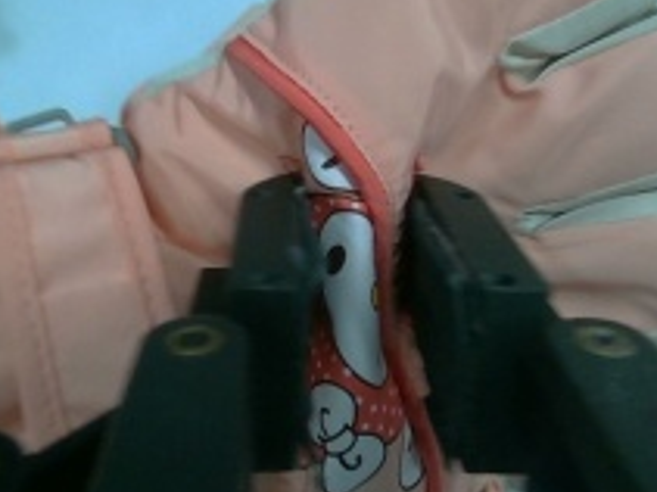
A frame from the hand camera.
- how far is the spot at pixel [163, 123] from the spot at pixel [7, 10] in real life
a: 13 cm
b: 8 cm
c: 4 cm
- a
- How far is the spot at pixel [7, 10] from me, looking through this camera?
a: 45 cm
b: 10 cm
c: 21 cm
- c
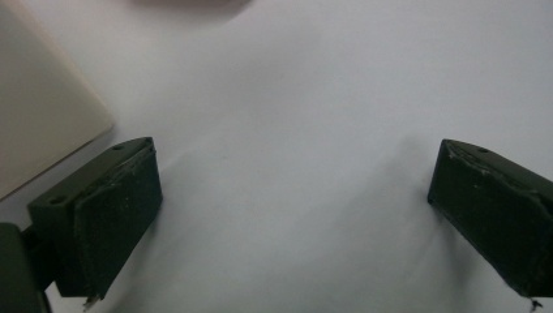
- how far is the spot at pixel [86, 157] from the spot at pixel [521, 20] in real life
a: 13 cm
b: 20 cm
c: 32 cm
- b
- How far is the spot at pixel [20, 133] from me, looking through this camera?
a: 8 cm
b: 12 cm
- a
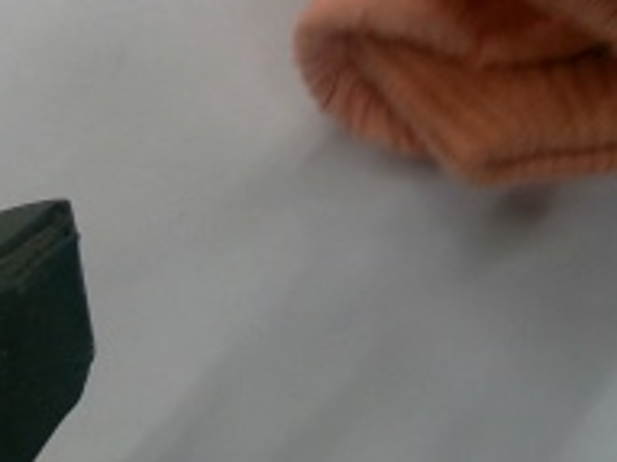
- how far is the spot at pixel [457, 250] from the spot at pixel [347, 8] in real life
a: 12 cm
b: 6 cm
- b
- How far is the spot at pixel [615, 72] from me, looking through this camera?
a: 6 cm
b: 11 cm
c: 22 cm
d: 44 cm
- b
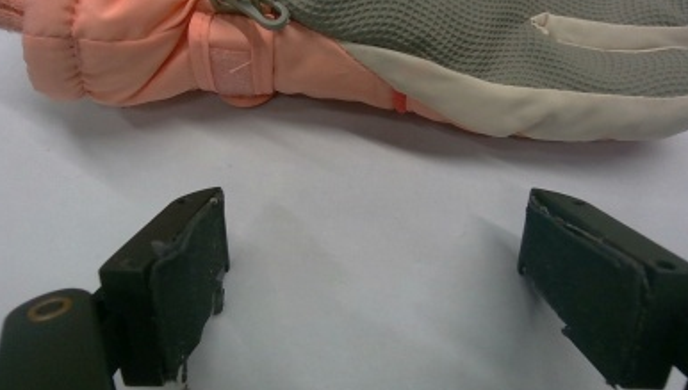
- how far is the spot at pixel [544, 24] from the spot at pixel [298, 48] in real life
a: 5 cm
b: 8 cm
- b
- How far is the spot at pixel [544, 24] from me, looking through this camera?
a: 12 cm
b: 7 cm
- a
